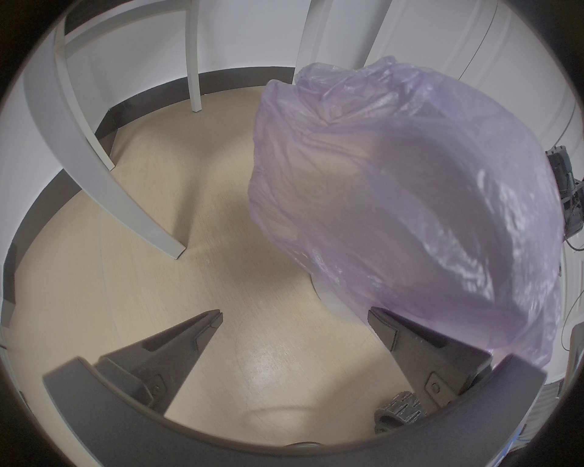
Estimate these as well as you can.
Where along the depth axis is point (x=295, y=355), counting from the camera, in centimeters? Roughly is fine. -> Close to 19 centimeters.
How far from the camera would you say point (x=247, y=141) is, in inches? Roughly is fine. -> I'd estimate 14 inches.
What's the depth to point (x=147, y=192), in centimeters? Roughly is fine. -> That's 25 centimeters.
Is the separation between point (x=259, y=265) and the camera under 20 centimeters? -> No.
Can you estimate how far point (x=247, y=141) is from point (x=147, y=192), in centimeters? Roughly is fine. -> Around 26 centimeters.
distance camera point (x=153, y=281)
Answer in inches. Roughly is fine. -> The camera is 8 inches from point (x=153, y=281).
